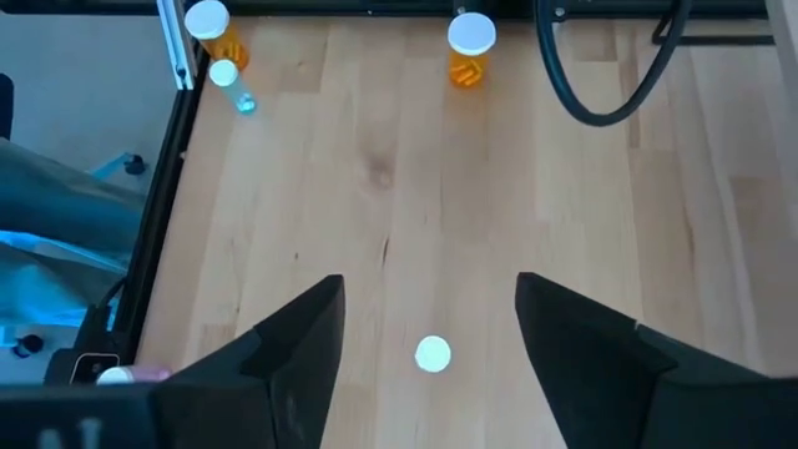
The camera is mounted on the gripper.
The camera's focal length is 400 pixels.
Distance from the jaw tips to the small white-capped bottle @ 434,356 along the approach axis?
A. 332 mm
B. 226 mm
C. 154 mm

C

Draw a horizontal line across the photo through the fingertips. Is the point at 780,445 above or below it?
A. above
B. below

B

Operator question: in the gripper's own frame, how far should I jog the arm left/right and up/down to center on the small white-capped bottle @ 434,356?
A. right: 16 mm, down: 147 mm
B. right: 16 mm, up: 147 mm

A

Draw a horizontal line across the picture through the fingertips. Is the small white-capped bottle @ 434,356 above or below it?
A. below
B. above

A

